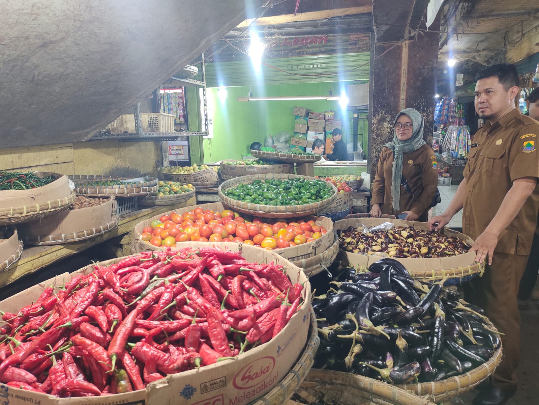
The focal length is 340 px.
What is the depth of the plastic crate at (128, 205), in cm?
472.7
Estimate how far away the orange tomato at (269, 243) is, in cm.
272.1
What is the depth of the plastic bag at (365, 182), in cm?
635.9
